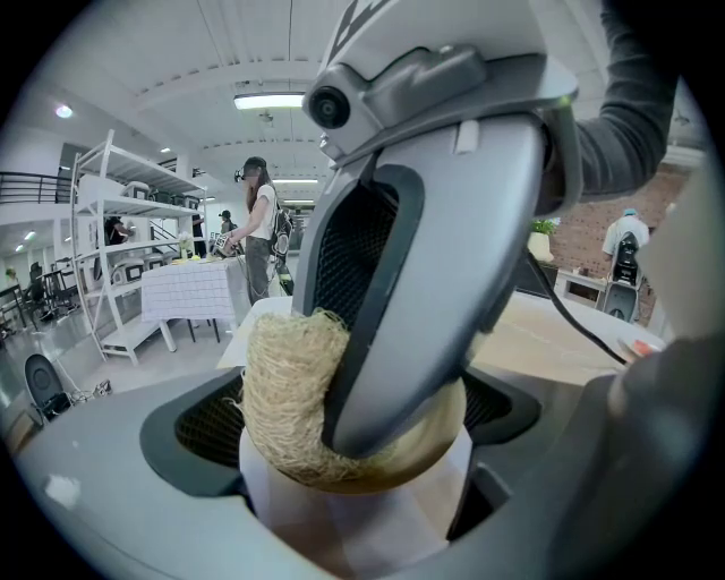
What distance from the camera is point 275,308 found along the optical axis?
29.3 centimetres

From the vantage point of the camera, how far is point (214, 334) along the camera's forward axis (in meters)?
1.437

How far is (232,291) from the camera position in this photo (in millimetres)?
1142

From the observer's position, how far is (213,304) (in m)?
1.044

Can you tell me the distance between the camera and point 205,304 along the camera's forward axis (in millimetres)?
1023

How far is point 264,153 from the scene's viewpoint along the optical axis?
2.933 metres

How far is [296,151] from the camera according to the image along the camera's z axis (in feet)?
9.951

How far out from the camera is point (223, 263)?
1042 millimetres
